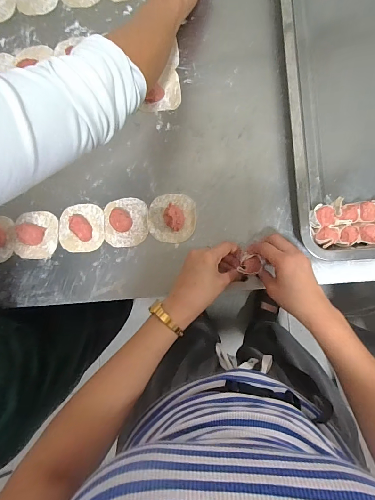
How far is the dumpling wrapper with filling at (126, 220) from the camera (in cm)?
49.2
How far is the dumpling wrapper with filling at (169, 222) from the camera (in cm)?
48.5
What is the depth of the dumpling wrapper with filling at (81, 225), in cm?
49.9
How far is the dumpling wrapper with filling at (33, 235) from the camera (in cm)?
50.2
